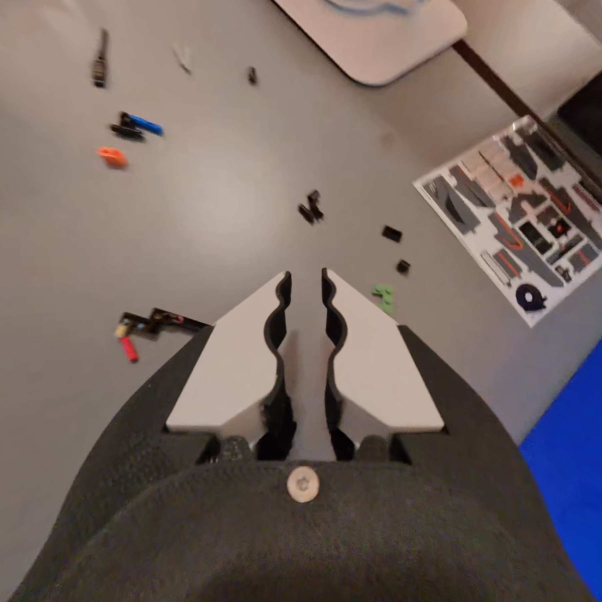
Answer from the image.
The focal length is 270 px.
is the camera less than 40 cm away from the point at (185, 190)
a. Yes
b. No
a. Yes

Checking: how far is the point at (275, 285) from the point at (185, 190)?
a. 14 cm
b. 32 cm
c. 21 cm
a. 14 cm

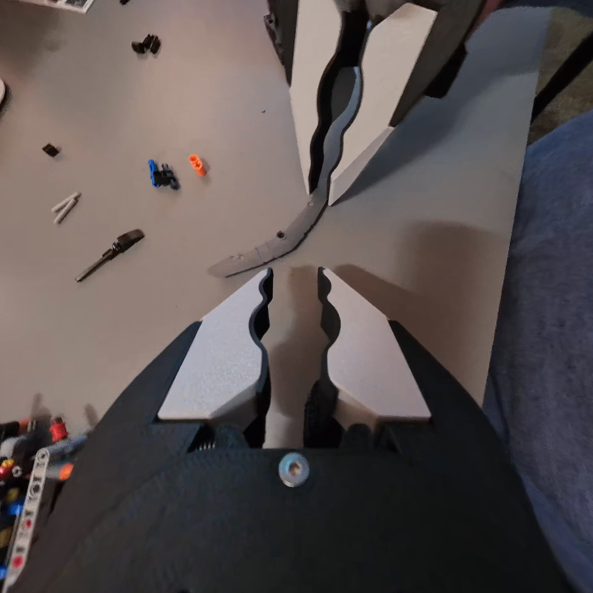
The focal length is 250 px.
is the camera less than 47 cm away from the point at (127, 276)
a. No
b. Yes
b. Yes

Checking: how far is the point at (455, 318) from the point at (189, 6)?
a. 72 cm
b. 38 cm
b. 38 cm

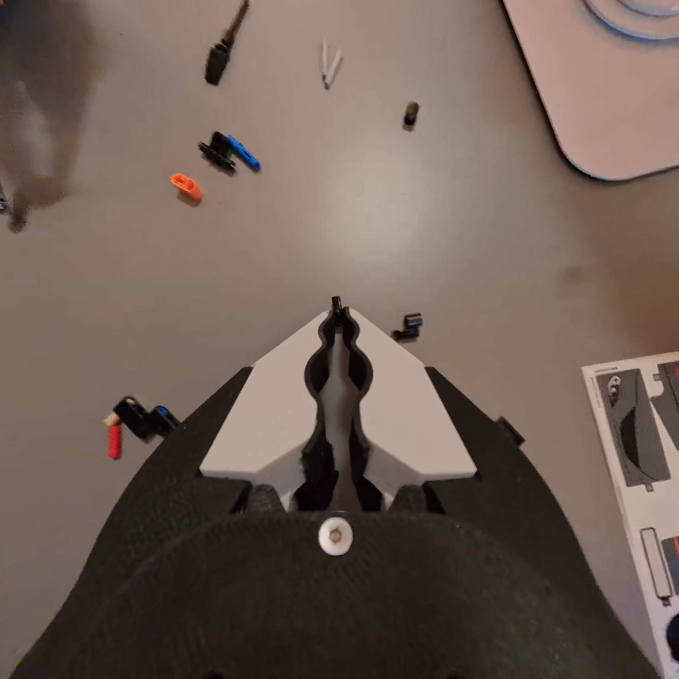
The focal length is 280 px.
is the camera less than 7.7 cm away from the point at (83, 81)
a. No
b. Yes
a. No

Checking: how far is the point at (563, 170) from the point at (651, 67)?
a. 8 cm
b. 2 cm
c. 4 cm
a. 8 cm

